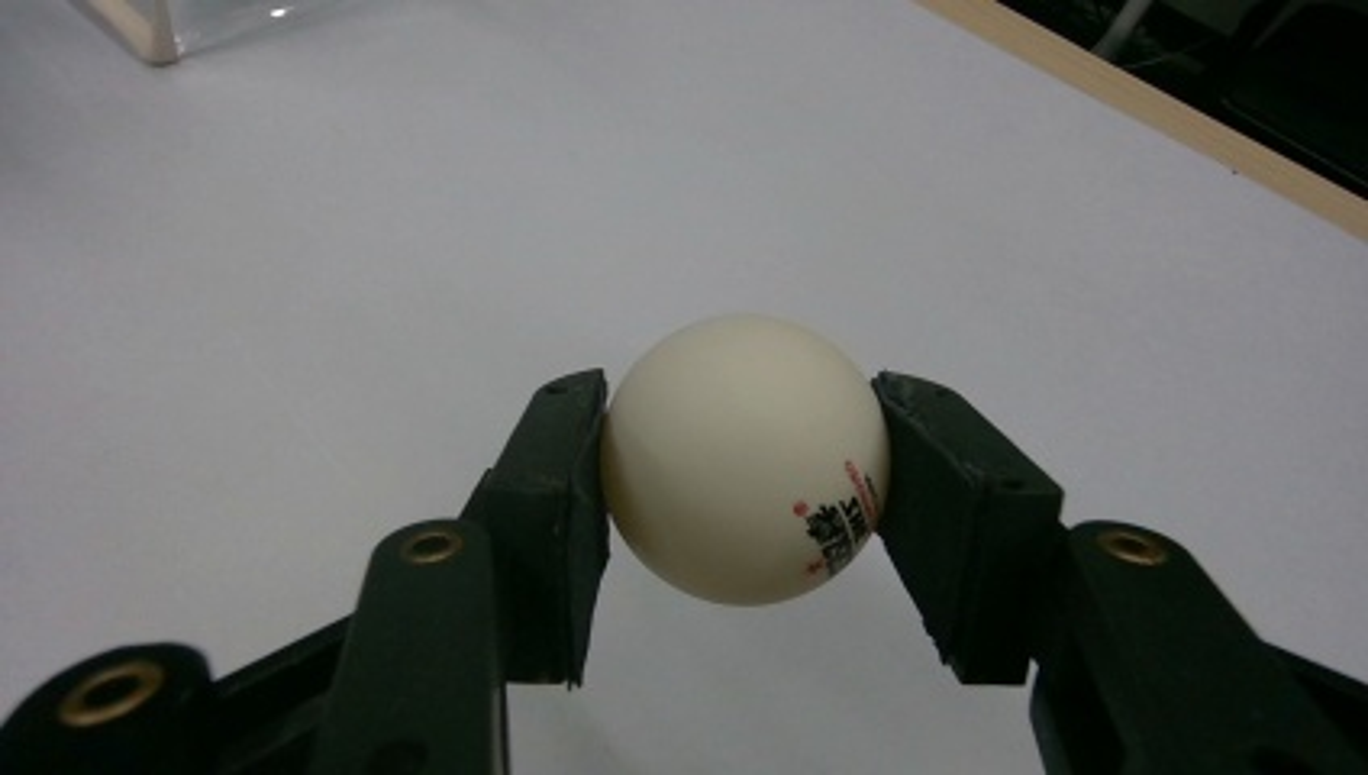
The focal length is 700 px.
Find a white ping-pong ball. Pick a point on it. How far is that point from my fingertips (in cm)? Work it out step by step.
Where the fingertips would meet: pixel (738, 427), depth ≈ 11.2 cm
White ping-pong ball: pixel (743, 456), depth ≈ 7.9 cm
Forward = object depth − fingertip depth = 7.9 − 11.2 = -3.3 cm
Right of the fingertips ≈ -0.2 cm
Down from the fingertips ≈ 0.1 cm
Straight-line distance = √(forward² + right² + down²) = √((-3.3)² + (-0.2)² + 0.1²) = 3.3 cm
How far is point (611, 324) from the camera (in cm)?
23.3
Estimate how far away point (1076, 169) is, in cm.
31.6
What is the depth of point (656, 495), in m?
0.083
